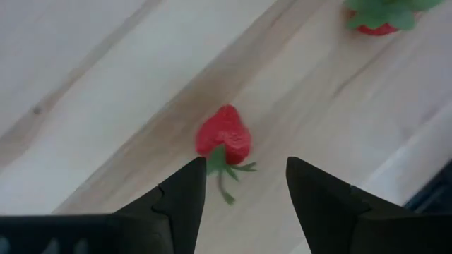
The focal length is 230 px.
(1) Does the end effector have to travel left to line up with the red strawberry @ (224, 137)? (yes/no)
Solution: Yes.
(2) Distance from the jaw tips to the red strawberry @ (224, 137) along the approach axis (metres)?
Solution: 0.015
